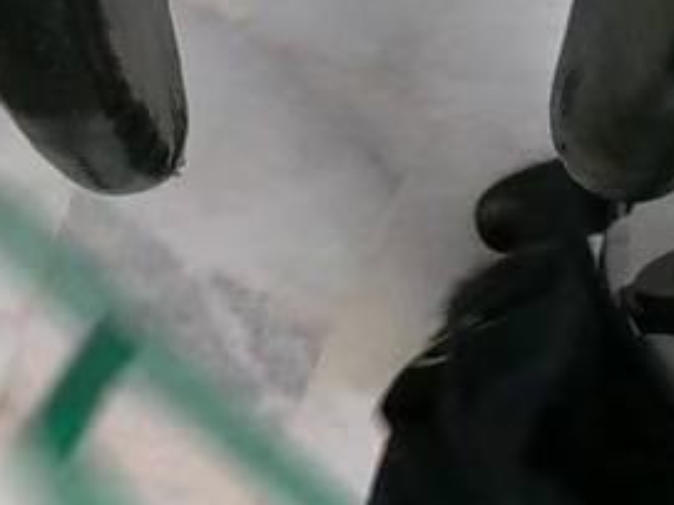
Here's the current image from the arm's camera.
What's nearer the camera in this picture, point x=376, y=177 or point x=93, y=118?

That's point x=93, y=118.

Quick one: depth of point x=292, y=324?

Close to 0.798 meters.

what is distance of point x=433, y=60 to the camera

Point x=433, y=60 sits about 0.721 meters away.

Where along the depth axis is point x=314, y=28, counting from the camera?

Roughly 0.712 meters from the viewpoint.

